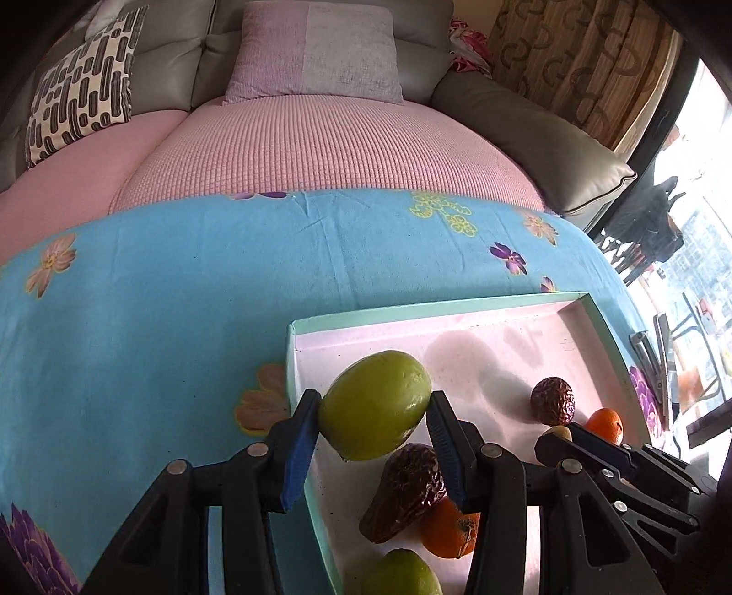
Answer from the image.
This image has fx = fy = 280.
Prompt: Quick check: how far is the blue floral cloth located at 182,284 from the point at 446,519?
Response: ~220 millimeters

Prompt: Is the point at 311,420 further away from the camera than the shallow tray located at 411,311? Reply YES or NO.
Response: NO

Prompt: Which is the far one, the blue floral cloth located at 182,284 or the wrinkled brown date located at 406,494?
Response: the blue floral cloth

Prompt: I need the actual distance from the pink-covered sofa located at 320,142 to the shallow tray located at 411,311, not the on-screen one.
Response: ~296 millimeters

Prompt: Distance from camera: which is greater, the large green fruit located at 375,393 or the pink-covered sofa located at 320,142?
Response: the pink-covered sofa

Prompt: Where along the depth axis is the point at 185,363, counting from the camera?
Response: ~145 millimeters

